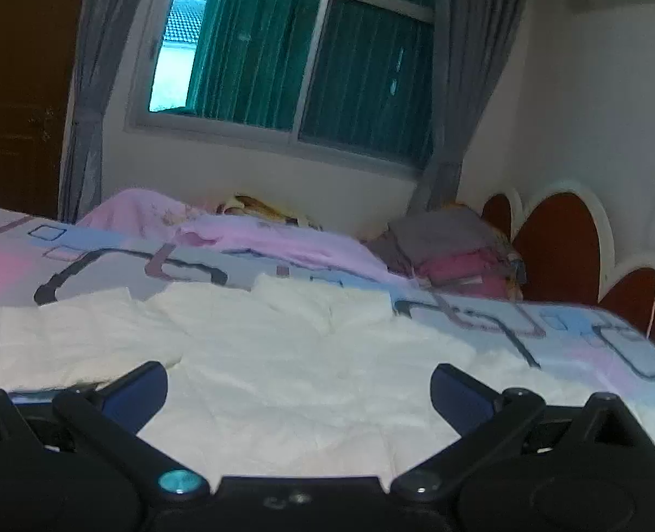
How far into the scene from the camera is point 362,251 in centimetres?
119.5

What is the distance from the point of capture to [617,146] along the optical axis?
1438 mm

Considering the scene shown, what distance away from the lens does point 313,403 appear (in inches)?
17.22

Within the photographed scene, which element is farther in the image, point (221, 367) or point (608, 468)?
point (221, 367)

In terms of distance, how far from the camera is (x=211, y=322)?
1.753 feet

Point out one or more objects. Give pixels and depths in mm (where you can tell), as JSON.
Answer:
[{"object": "pink blanket", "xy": [257, 233], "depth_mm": 1054}, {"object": "cream quilted jacket", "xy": [267, 363], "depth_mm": 488}, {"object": "window", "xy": [295, 26]}]

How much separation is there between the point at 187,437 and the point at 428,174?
7.147 feet

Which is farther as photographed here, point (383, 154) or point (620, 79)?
point (383, 154)

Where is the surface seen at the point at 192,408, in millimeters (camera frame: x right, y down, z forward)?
(-133, 142, 370)

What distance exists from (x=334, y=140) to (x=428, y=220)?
0.689 m

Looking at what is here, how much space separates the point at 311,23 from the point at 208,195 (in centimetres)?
112.2

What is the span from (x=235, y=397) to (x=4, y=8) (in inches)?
103.88

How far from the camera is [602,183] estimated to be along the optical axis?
1524 millimetres

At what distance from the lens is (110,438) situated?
0.069m

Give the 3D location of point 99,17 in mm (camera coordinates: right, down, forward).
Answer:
(-1128, -1262, 1518)

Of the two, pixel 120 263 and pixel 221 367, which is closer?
pixel 221 367

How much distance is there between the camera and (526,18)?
6.680 ft

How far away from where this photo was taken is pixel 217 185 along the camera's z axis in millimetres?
2095
